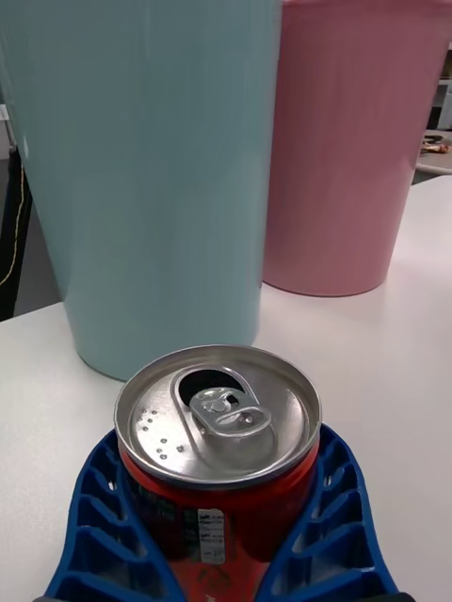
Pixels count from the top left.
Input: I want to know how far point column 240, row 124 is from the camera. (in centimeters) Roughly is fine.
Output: 18 centimeters
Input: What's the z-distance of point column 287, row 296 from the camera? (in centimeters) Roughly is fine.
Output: 35 centimeters
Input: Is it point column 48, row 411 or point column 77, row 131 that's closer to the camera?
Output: Point column 77, row 131
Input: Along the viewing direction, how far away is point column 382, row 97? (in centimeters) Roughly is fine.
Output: 25 centimeters
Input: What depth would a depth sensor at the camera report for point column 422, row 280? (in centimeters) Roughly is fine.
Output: 38 centimeters
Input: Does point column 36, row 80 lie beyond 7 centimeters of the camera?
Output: Yes
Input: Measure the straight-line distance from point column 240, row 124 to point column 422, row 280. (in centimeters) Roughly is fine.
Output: 28 centimeters
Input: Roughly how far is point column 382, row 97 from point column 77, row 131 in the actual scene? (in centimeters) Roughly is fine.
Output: 21 centimeters
